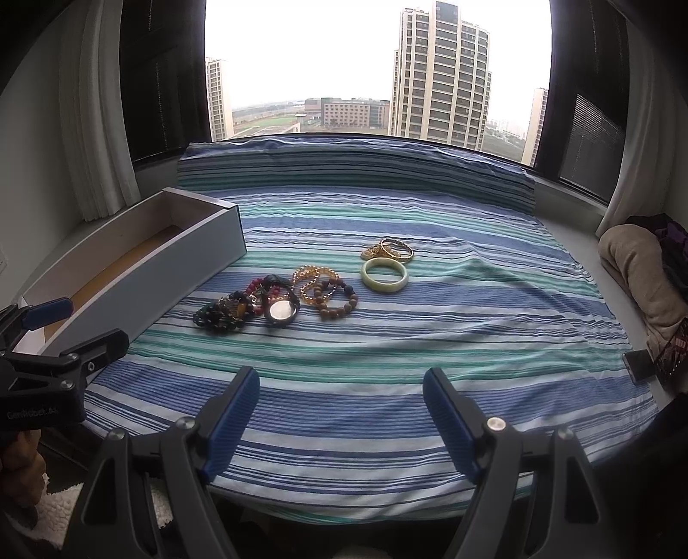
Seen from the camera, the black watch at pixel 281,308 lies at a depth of 37.2 centimetres.
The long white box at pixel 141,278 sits 30.0 centimetres from the camera.
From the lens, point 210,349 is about 31.9 centimetres away.
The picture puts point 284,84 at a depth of 68.1 centimetres.
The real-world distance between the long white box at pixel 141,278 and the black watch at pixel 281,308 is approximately 21.9 centimetres.
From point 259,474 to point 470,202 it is 81.3 centimetres.
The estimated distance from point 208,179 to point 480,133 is 96.2 centimetres.
